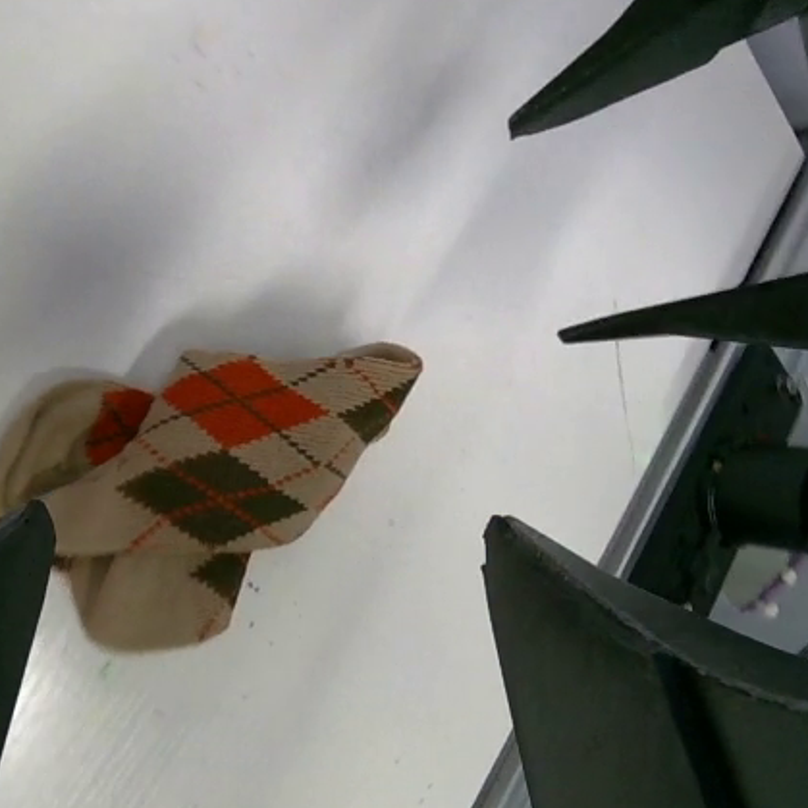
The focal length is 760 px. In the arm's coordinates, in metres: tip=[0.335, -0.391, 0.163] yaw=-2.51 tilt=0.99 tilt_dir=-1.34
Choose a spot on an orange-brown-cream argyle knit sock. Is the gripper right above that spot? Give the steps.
Orange-brown-cream argyle knit sock: at (168, 486)
Going straight down, the gripper lands at: (108, 492)
Error right in the image ≈ 0.018 m
Error up in the image ≈ 0.001 m
Image right, in the arm's axes = (cos(yaw), sin(yaw)) = (cos(-2.51), sin(-2.51)) = (-0.807, -0.590)
Image up, in the arm's axes = (-sin(yaw), cos(yaw)) = (0.590, -0.807)
Move = error right × image right + error up × image up = 0.018 × (-0.807, -0.590) + 0.001 × (0.590, -0.807) = (-0.014, -0.011) m
Goal = tip + move = (0.335, -0.391) + (-0.014, -0.011) = (0.321, -0.402) m
Length of the move = √((-0.014)² + (-0.011)²) = 0.018 m
Lined up (within 0.02 m)? 0.018 < 0.02, so yes
